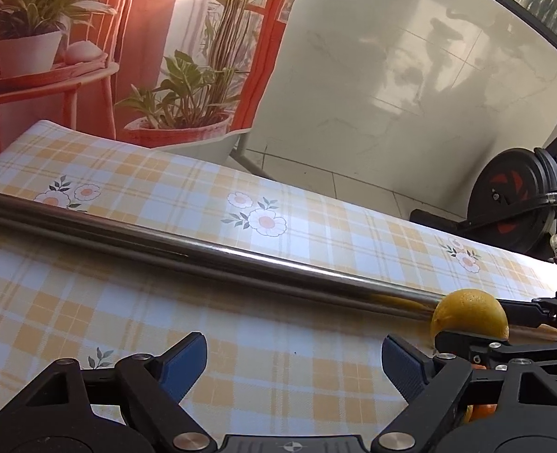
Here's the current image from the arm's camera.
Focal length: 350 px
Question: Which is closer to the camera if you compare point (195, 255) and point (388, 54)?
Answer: point (195, 255)

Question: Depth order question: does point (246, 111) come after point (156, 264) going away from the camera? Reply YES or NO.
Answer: YES

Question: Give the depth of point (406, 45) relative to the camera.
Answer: 1078 millimetres

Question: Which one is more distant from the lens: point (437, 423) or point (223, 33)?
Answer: point (223, 33)

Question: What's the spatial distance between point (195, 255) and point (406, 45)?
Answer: 1190 millimetres

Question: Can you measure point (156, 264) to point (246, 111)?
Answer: 897 millimetres

